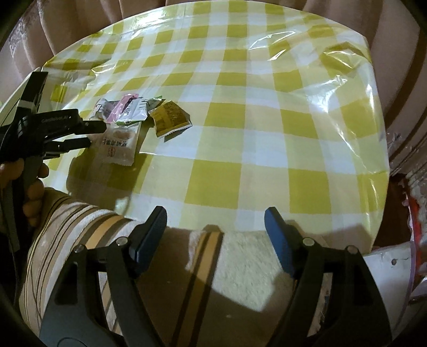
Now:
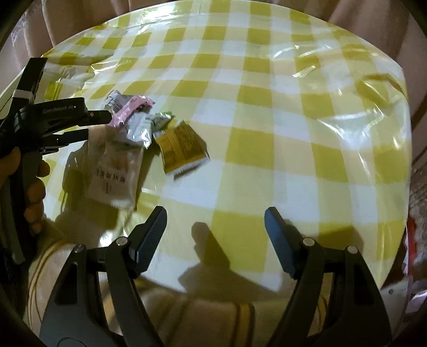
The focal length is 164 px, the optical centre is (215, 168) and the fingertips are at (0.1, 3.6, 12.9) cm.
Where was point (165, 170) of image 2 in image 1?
[157, 134]
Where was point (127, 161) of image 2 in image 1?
[128, 132]
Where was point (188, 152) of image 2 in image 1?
[175, 121]
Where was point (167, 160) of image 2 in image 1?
[158, 127]
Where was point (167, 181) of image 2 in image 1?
[159, 142]
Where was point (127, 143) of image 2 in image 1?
[128, 121]
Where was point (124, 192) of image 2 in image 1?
[125, 153]
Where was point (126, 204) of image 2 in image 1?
[127, 162]
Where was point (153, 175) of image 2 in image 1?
[148, 140]
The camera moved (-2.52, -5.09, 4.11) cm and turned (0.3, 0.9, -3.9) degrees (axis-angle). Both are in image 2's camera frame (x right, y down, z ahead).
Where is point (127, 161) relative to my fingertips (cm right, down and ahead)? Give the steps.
Same point in image 1: (128, 132)
Lens distortion: too large to triangulate
Depth by eye ≈ 16.5 cm
Right of the camera ≈ -9.7 cm
Down from the camera ≈ -0.8 cm
From the fingertips = (right, down, depth) − fingertips = (-9.7, -0.8, 16.5) − (0.1, 3.6, 12.9) = (-9.8, -4.4, 3.6) cm
If I closed now, would that point be between the fingertips? no
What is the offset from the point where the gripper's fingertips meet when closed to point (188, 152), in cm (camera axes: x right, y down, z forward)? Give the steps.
Same point in image 1: (175, 121)
Lens distortion: too large to triangulate
Depth by eye ≈ 17.3 cm
Right of the camera = (x − centre x) × depth ÷ focal length = (188 − 215) × 17.3 ÷ 164 = -2.8 cm
Down from the camera = (y − centre y) × depth ÷ focal length = (152 − 168) × 17.3 ÷ 164 = -1.7 cm
From the fingertips = (right, down, depth) − fingertips = (-2.8, -1.7, 17.3) − (0.1, 3.6, 12.9) = (-2.9, -5.3, 4.4) cm
If I closed now, would that point be between the fingertips? no
